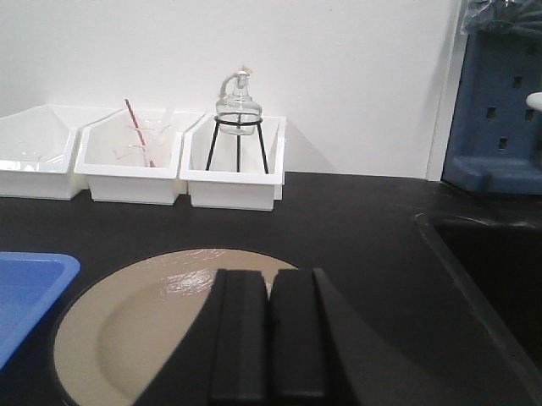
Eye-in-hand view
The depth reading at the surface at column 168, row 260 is 0.418 m.
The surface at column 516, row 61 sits 0.733 m from the camera.
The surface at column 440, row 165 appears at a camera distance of 0.821 m.
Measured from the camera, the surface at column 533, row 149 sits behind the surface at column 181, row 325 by 0.426 m.
